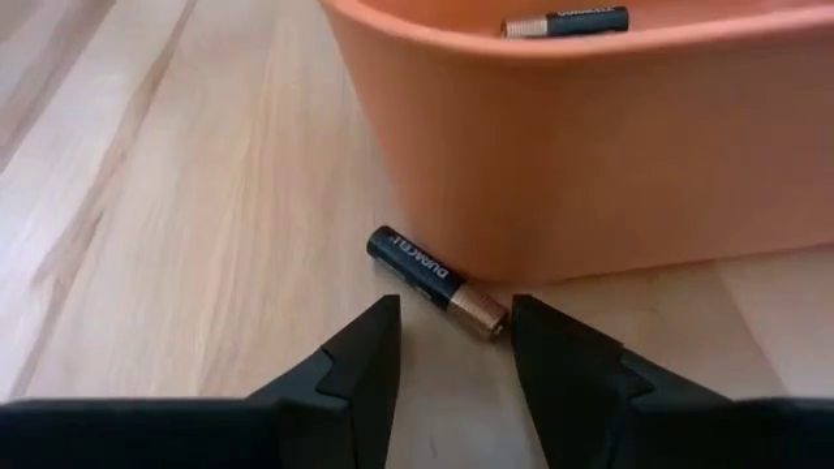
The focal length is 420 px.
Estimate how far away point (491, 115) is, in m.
0.065
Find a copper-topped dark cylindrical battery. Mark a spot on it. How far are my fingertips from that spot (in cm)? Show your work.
Where the fingertips would meet: pixel (460, 309), depth ≈ 10.9 cm
Copper-topped dark cylindrical battery: pixel (433, 279), depth ≈ 10.9 cm
Forward = object depth − fingertip depth = 10.9 − 10.9 = 0.0 cm
Right of the fingertips ≈ -0.7 cm
Down from the fingertips ≈ -0.8 cm
Straight-line distance = √(forward² + right² + down²) = √(0.0² + (-0.7)² + (-0.8)²) = 1.1 cm
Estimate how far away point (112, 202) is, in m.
0.145
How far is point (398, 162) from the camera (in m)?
0.090
